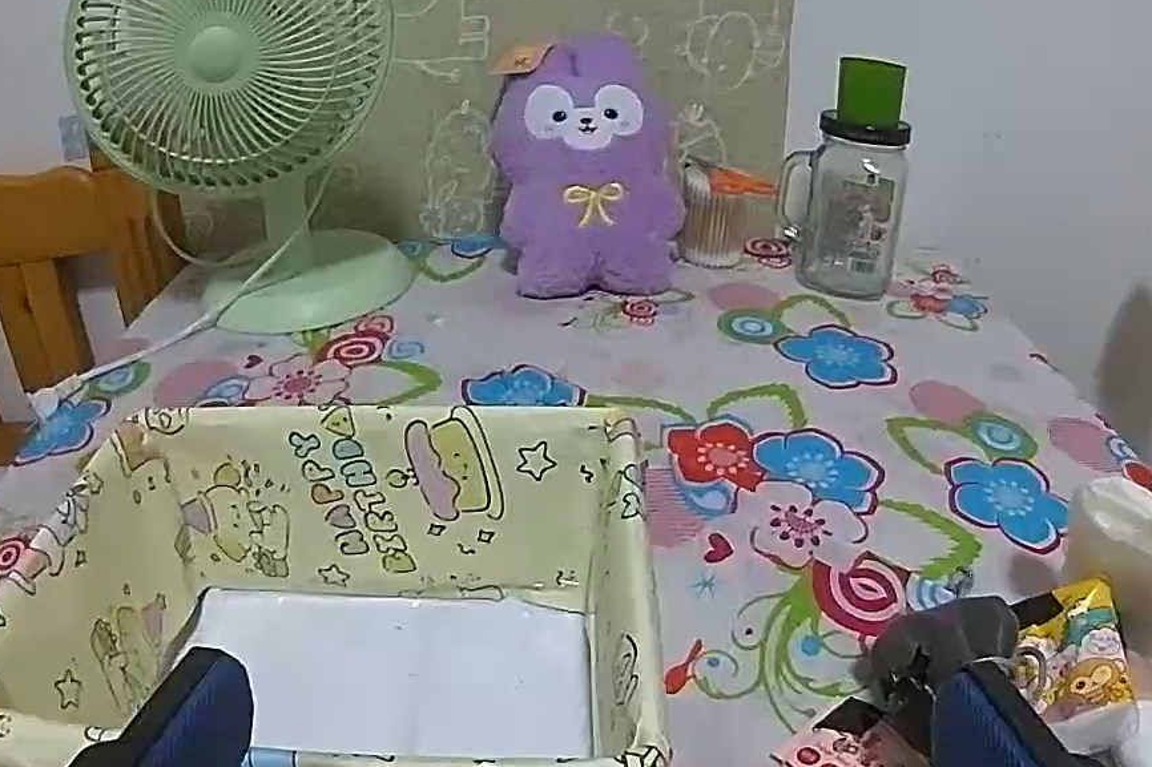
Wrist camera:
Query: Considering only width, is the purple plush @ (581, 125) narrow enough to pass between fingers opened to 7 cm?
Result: Nope.
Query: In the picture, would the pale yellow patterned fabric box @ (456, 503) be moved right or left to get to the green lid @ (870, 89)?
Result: Right.
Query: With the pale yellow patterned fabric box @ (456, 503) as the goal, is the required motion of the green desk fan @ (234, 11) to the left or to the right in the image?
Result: Right.
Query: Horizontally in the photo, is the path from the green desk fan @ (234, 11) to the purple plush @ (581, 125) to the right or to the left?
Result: Right.
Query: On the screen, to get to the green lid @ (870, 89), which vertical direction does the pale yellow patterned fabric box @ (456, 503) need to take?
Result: Up.
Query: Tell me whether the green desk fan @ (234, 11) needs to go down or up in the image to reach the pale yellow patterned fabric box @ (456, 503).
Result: Down.
